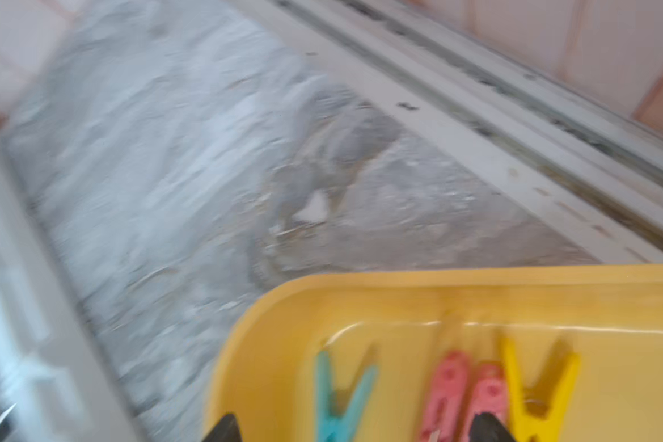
Someone sharing the camera's viewpoint is told to glance toward the red clothespin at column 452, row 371. With 12 o'clock straight ahead, should they glance nearer 9 o'clock or 3 o'clock?
Answer:
3 o'clock.
If a scanner bar swept this photo starting at its right side, which would it pass over sooner, the teal clip or the red clothespin?
Answer:
The red clothespin.
